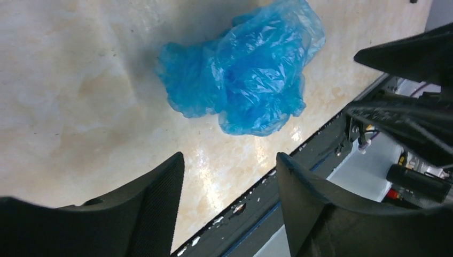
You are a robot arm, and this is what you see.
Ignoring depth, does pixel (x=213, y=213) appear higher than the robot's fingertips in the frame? No.
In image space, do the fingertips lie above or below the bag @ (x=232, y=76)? Below.
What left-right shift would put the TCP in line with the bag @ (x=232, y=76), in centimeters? Right: 0.1 centimetres.
